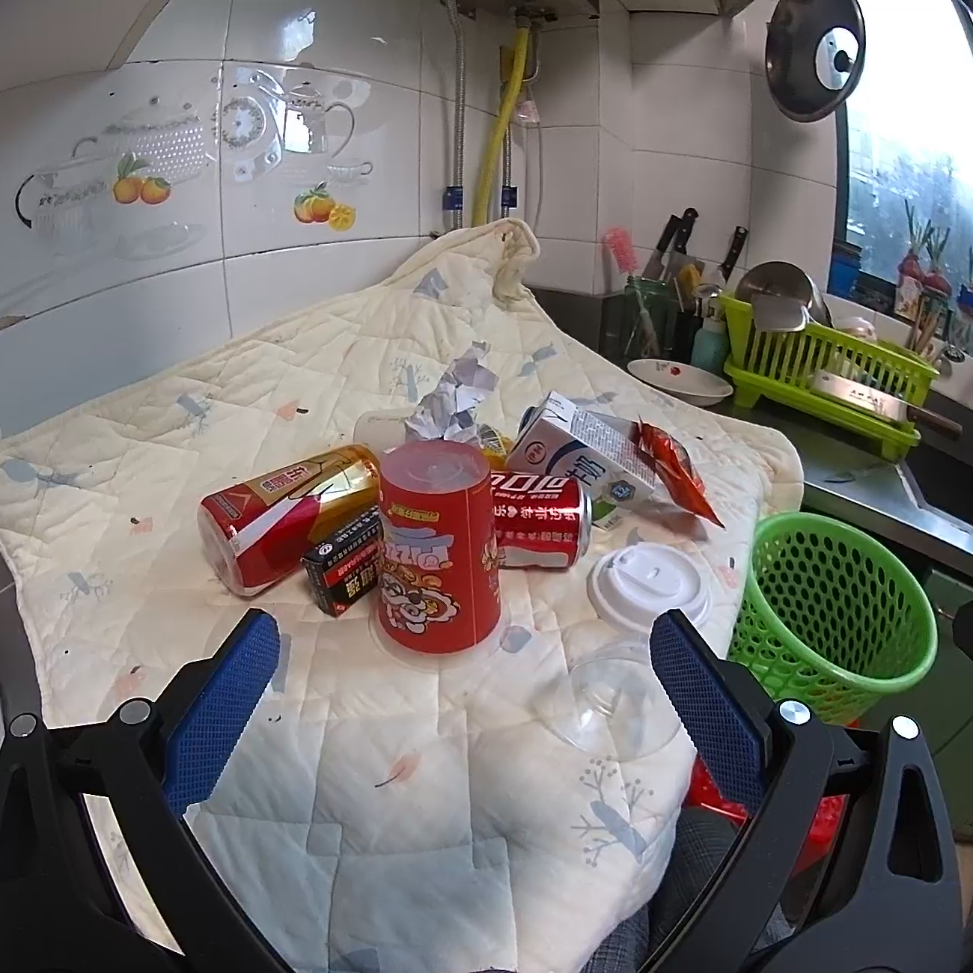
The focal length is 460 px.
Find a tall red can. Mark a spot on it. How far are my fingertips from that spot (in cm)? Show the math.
Where the fingertips would meet: pixel (463, 604), depth ≈ 13.1 cm
Tall red can: pixel (438, 586), depth ≈ 23.2 cm
Ahead = object depth - fingertip depth = 23.2 - 13.1 = 10.1 cm
Right of the fingertips ≈ -1.3 cm
Down from the fingertips ≈ 1.7 cm
Total distance = sqrt(ahead^2 + right^2 + down^2) = sqrt(10.1^2 + (-1.3)^2 + 1.7^2) = 10.3 cm
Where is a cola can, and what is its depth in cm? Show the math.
Pixel: (542, 515)
Edges: (540, 566), (541, 475)
Size in the image = sqrt((541 - 540)^2 + (566 - 475)^2) = 91 px
Real size ≈ 6.3 cm
Distance = focal length * real size / size in the image = 460 * 6.3 / 91 = 31.8 cm
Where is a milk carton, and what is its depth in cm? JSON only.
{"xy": [563, 441], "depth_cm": 33.2}
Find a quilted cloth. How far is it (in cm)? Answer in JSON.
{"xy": [396, 816], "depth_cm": 17.6}
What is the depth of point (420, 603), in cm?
23.9
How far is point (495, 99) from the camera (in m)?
0.613
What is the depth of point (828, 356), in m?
0.541
